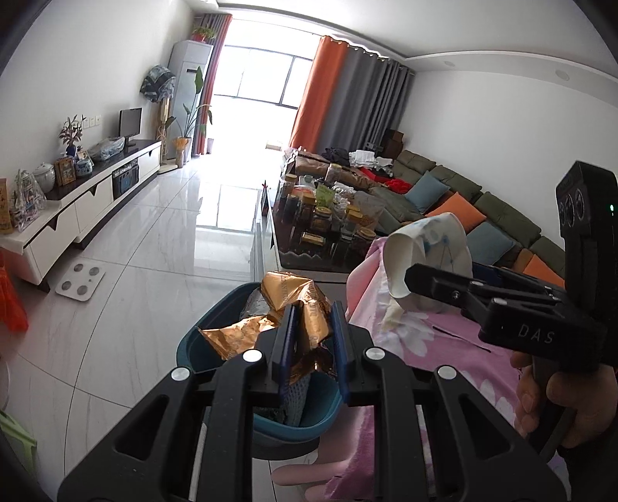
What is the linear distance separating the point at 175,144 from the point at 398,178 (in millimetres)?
2886

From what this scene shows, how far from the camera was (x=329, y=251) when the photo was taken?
1043 millimetres

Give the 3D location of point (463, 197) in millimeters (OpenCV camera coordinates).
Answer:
(1463, -505, 1919)

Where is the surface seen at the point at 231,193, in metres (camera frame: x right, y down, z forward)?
(-0.834, -0.582, 2.336)

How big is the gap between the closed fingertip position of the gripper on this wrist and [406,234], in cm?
10.2

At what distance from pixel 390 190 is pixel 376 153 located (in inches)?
49.86

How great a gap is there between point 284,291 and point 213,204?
2.130 metres

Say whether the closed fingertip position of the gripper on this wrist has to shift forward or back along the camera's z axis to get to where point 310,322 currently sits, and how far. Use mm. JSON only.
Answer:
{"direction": "back", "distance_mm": 21}

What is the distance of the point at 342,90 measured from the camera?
3043 mm

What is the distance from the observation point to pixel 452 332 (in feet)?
0.994

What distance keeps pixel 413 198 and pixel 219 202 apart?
1.924 metres

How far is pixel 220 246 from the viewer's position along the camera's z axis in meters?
1.548

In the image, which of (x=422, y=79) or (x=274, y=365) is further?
(x=422, y=79)

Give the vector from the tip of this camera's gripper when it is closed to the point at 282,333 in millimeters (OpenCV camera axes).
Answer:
(-12, -1, -38)

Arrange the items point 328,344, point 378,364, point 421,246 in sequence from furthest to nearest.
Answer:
point 421,246 > point 328,344 > point 378,364

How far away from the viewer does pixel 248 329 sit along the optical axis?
0.123 m

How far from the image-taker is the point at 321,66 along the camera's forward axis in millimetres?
2771

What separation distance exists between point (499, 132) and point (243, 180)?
9.910 ft

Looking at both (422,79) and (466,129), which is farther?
(422,79)

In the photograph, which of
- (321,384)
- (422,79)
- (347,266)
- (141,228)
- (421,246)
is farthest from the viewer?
(422,79)

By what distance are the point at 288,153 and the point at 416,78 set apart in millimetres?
2672

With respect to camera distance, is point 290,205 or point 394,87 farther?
point 394,87

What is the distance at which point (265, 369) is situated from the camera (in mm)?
73

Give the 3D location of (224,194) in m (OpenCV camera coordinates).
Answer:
(-0.899, -0.568, 2.278)

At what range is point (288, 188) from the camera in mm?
1385

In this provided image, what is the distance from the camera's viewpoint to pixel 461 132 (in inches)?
85.94

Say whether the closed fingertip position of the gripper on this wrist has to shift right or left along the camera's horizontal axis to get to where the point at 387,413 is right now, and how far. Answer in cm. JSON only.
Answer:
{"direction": "right", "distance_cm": 2.0}
